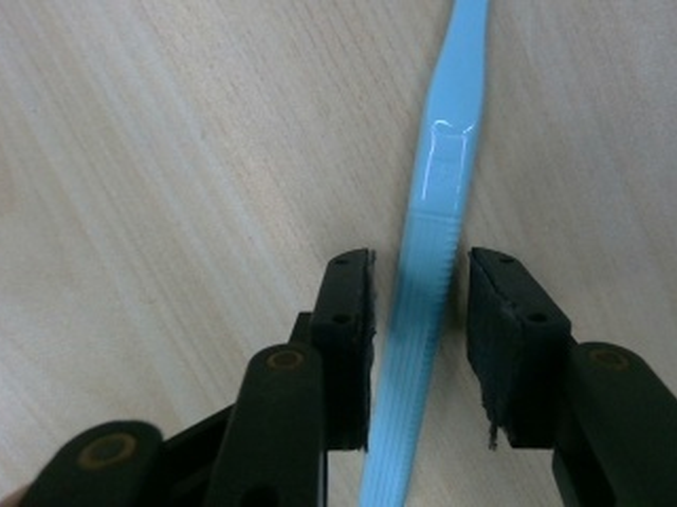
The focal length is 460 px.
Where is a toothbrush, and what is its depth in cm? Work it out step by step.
Location: (451, 117)
Opposite edges: (400, 249), (454, 258)
Span in the image = √((454 - 400)² + (258 - 249)²) = 55 px
True span ≈ 1.2 cm
Depth = focal length × true span / span in the image = 460 × 1.2 / 55 = 10.0 cm
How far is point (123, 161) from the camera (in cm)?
10.7
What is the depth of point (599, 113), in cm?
9.9
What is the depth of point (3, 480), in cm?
13.2
